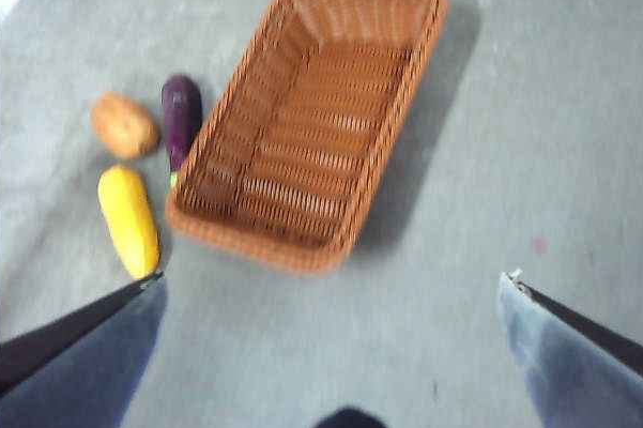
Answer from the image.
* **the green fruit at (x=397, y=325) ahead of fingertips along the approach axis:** no green fruit in view
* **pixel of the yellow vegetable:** (x=128, y=219)
